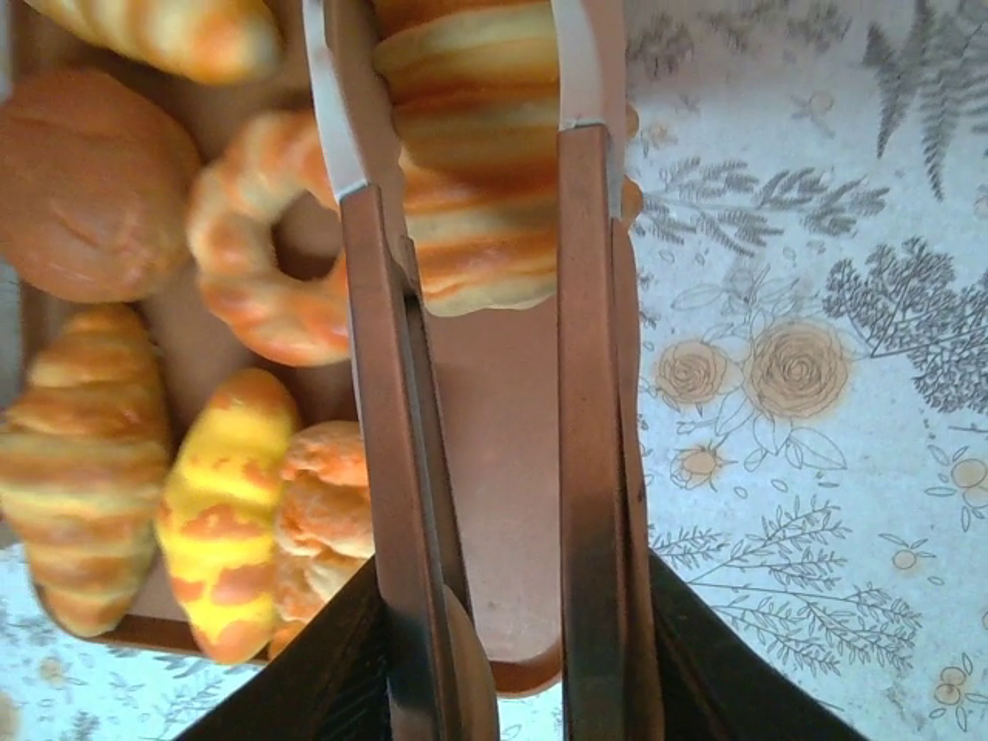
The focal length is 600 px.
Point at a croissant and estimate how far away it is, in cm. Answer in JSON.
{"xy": [77, 463], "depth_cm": 24.3}
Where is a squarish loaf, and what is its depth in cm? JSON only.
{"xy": [324, 494], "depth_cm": 22.7}
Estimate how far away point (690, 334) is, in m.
0.25
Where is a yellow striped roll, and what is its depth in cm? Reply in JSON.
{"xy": [224, 525], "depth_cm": 24.0}
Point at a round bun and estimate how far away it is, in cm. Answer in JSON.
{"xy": [85, 178], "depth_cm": 22.8}
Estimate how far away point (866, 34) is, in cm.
22.6
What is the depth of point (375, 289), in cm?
8.3
